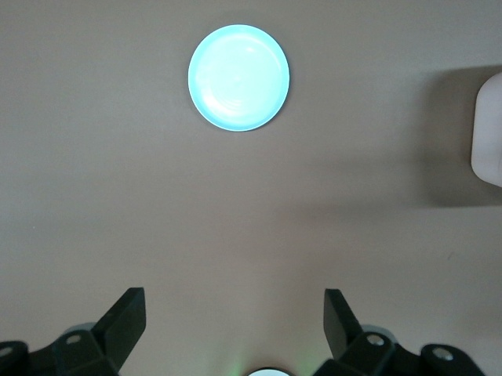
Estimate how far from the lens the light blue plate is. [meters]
0.561 meters

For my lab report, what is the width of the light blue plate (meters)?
0.187 meters

